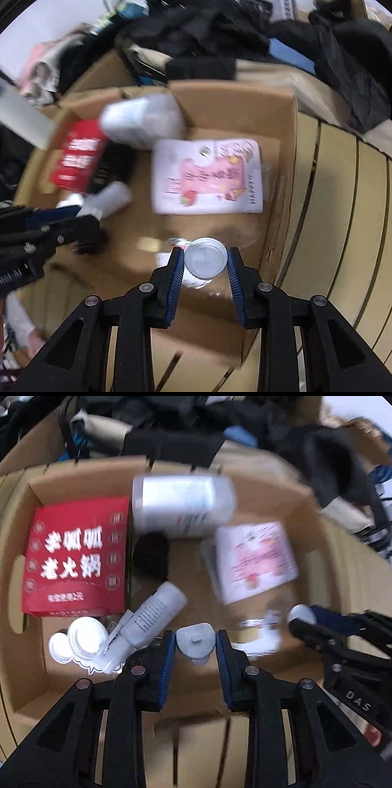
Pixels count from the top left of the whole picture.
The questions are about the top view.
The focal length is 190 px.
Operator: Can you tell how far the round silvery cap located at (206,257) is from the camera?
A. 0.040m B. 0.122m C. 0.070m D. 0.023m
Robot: B.
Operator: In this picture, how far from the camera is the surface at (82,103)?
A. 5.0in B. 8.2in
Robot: B.
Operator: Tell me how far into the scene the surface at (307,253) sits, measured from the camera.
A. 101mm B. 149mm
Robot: B.
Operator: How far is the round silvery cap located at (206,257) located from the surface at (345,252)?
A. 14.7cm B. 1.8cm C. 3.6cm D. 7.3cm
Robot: A.
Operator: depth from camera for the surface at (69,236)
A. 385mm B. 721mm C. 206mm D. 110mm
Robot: D.
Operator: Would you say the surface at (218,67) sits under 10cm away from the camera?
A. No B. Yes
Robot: A.
